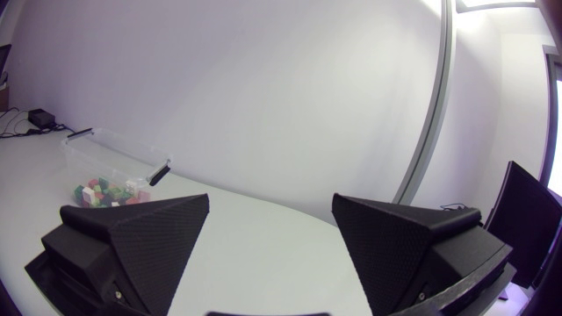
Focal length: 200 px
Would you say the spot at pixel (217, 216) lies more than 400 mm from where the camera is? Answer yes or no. Yes.
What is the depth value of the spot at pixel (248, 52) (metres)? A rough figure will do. 0.65 m.
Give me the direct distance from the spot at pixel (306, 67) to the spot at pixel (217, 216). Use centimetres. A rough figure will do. 60 cm.
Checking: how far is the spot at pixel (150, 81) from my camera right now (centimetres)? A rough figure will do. 64 cm.
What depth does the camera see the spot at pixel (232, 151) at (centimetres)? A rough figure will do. 74 cm.
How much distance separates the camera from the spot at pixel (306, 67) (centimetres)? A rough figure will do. 68 cm.
